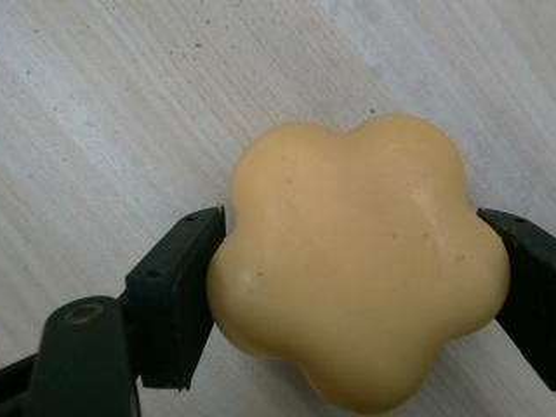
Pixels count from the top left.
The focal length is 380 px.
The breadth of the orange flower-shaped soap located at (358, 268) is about 5.8cm.
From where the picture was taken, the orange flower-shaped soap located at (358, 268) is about 7.1cm away.
